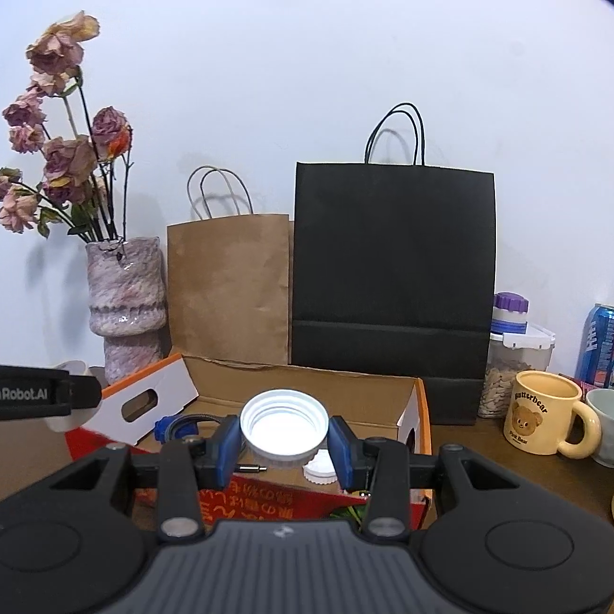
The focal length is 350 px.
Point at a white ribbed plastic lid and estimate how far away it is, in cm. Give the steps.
Location: (284, 418)
Edges: (245, 404), (320, 446)
Size in the image = sqrt((320 - 245)**2 + (446 - 404)**2) = 86 px
Real size ~ 3.8 cm
Distance from the camera = focal length * real size / size in the image = 350 * 3.8 / 86 = 15.5 cm
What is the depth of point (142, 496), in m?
0.251
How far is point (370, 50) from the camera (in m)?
0.416
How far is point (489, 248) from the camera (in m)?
0.365
